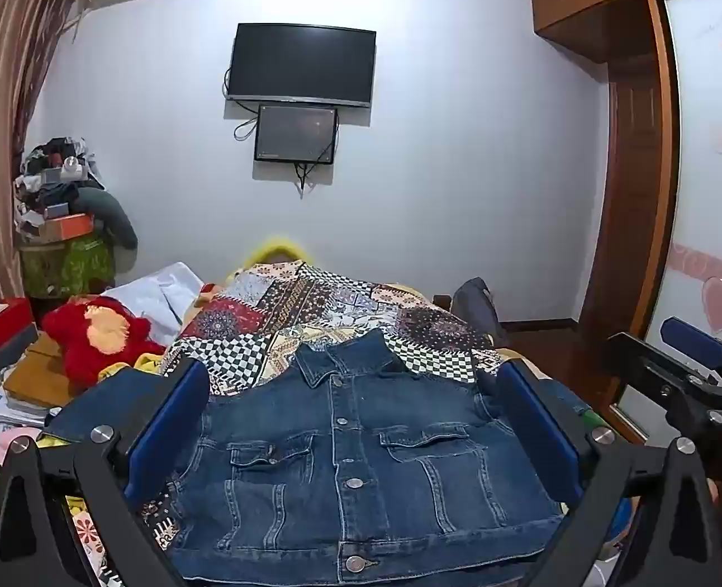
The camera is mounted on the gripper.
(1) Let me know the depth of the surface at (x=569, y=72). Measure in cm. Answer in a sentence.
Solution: Relative to the camera, the surface at (x=569, y=72) sits at a depth of 166 cm.
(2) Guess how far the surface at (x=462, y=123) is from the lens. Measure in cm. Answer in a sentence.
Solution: The distance from the camera to the surface at (x=462, y=123) is 170 cm.
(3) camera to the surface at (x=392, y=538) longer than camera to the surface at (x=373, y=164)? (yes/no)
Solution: no
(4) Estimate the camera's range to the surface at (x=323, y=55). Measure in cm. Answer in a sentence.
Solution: In camera coordinates, the surface at (x=323, y=55) has a depth of 141 cm.
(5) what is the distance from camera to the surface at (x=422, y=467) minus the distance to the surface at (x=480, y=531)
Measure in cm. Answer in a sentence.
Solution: Along the viewing axis, the surface at (x=422, y=467) lies beyond the surface at (x=480, y=531) by 9 cm.
